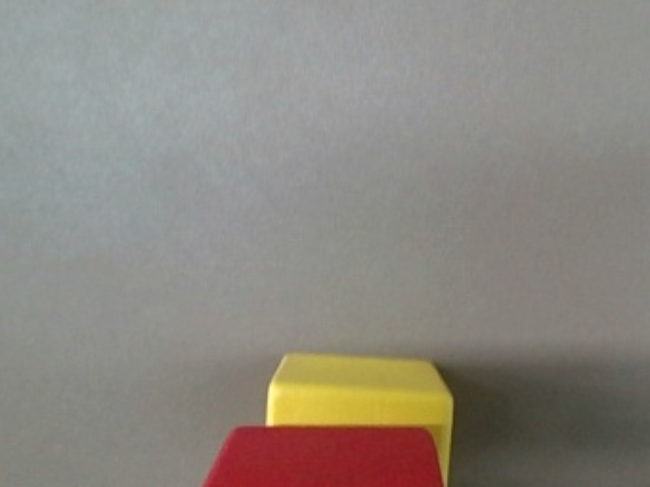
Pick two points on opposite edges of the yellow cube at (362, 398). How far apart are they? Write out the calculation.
Physical size ≈ 5.2 cm
Edges: (278, 369), (451, 429)
Size in pixels = √((451 − 278)² + (429 − 369)²) = 183 px
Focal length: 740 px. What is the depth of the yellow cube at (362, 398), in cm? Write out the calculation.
Depth = focal length × physical size ÷ size in pixels = 740 × 5.2 ÷ 183 = 21.0 cm
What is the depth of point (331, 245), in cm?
23.6
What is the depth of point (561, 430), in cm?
24.4
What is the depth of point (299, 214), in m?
0.235
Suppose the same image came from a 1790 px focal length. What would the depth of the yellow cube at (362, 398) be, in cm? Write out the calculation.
Depth = focal length × physical size ÷ size in pixels = 1790 × 5.2 ÷ 183 = 50.9 cm
